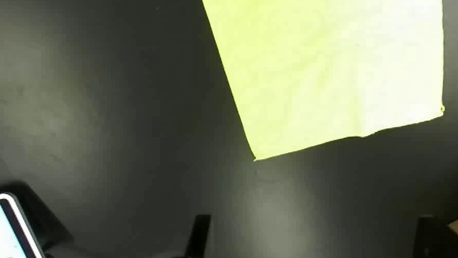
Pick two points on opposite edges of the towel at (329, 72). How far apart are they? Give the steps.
Physical span: about 37.5 cm
Edges: (226, 74), (443, 71)
Apparent span = sqrt((443 - 226)^2 + (74 - 71)^2) = 217 px
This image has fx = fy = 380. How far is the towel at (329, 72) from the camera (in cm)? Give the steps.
Depth = focal length * physical span / apparent span = 380 * 37.5 / 217 = 65.7 cm
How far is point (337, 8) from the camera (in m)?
0.595
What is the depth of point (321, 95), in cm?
66.6
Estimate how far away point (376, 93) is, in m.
0.668
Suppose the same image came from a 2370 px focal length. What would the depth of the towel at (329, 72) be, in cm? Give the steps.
Depth = focal length * physical span / apparent span = 2370 * 37.5 / 217 = 409.6 cm
